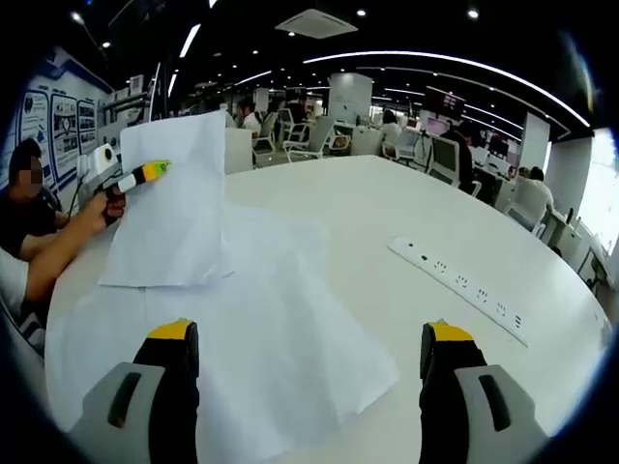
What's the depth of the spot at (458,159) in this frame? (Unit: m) 1.339 metres.
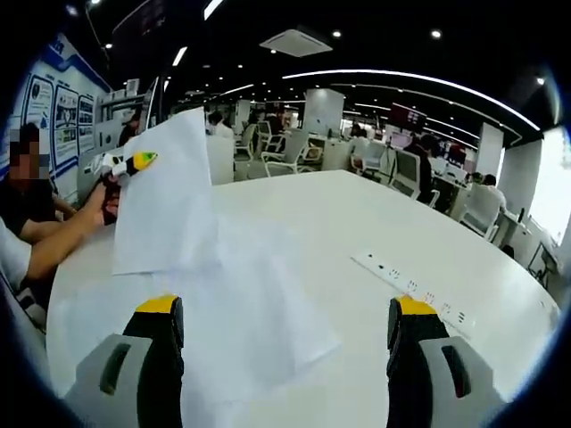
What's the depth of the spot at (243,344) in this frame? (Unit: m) 0.167 metres.
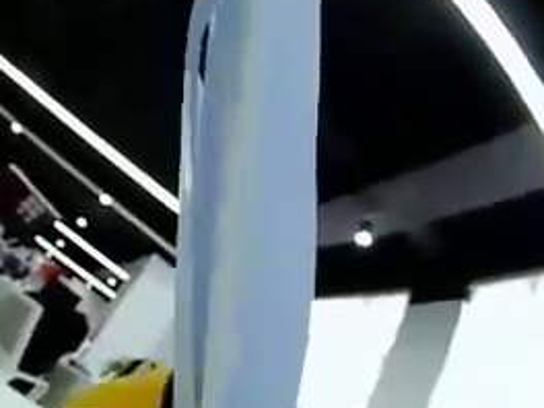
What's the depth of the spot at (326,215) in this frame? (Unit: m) 3.750 metres.
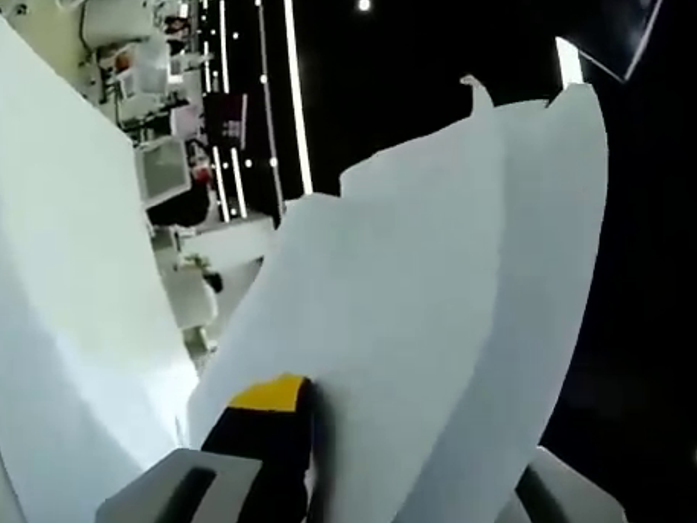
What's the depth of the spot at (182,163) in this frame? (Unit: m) 1.732 metres.
